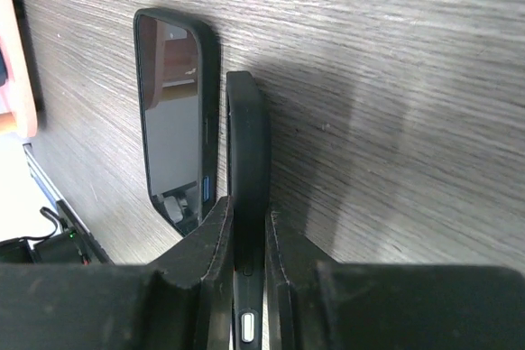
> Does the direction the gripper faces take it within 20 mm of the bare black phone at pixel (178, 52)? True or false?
False.
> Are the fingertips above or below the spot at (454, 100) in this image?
In the image, the fingertips are below the spot at (454, 100).
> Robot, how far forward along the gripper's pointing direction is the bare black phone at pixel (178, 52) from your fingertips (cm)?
That'd be 9 cm.
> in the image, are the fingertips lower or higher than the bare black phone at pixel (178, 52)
In the image, the fingertips appear lower than the bare black phone at pixel (178, 52).
